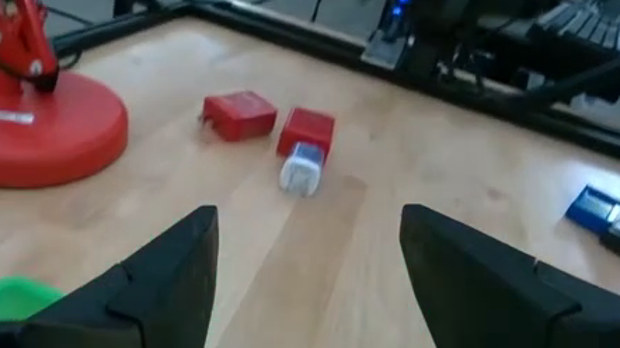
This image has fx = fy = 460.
Would the blue block near (594, 211) have to shift right in the image to move horizontally toward the red plug block near (239, 114)? Answer: no
Say the green tray near (17, 296) is blown rightward. Does it drift toward the edge or the middle of the image? Answer: the middle
Suppose the blue block near (594, 211) stays put and the red plug block near (239, 114) gets nudged away from it. Seen from the camera, does the red plug block near (239, 114) slide right or left? Answer: left
If this photo were turned upside down, which would then appear higher in it: the blue block near (594, 211) or the red plug block near (239, 114)? Answer: the blue block
